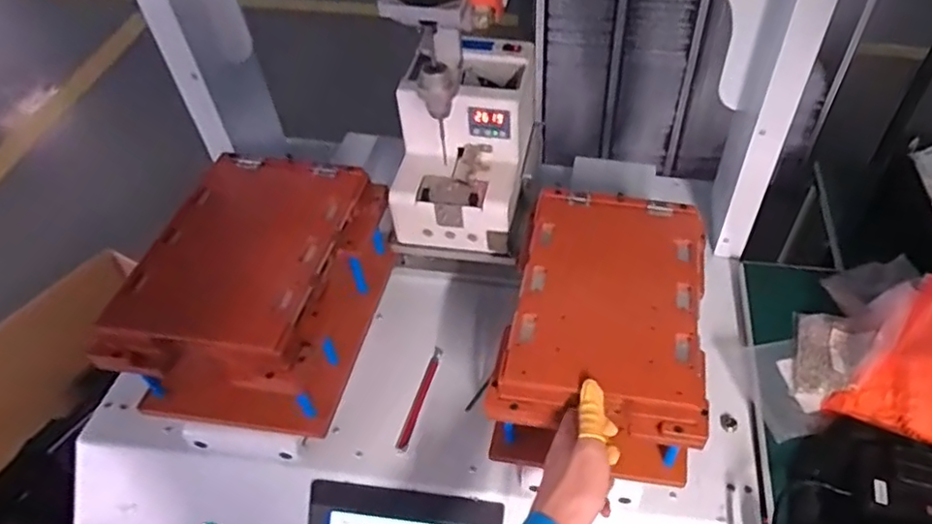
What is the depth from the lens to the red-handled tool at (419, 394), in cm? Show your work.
Edges: (438, 348), (399, 452)
True size across the view ≈ 12.6 cm
Size in the image = √((438 - 399)² + (452 - 348)²) = 111 px
Focal length ≈ 630 px
Distance from the camera = focal length · true size / size in the image = 630 · 12.6 / 111 = 71.5 cm
